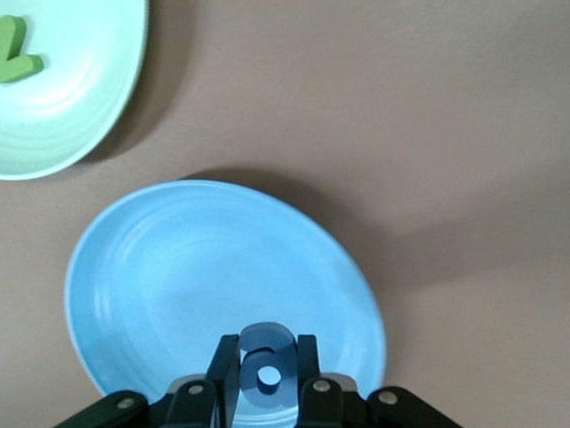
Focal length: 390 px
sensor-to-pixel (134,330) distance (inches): 10.9
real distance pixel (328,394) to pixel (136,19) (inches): 7.3
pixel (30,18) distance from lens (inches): 8.9
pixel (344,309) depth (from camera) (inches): 9.4
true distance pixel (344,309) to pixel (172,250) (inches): 4.5
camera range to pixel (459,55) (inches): 7.5
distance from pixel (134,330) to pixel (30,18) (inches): 8.1
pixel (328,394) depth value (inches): 4.4
